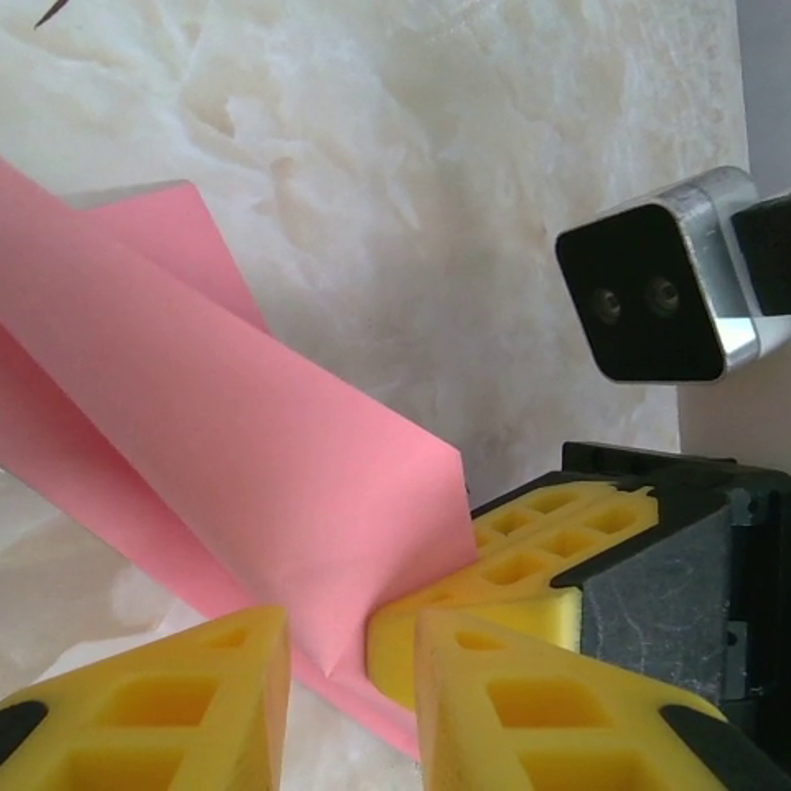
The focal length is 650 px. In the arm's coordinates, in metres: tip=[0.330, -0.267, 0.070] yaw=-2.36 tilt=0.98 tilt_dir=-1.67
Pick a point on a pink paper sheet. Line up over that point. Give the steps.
Pink paper sheet: at (320, 503)
Where the gripper would land: (147, 587)
Offset right in the picture: about 0.003 m
Offset up in the picture: about 0.018 m
Picture right, in the arm's axes = (cos(yaw), sin(yaw)) = (cos(-2.36), sin(-2.36)) = (-0.710, -0.704)
Picture up, in the arm's axes = (-sin(yaw), cos(yaw)) = (0.704, -0.710)
Move = offset right * picture right + offset up * picture up = 0.003 * (-0.710, -0.704) + 0.018 * (0.704, -0.710) = (0.011, -0.015) m
Target = tip + move = (0.330, -0.267) + (0.011, -0.015) = (0.341, -0.282) m
Distance to move = sqrt(0.011^2 + (-0.015)^2) = 0.019 m
Lined up before the move (within 0.02 m)? 0.019 < 0.02, so yes
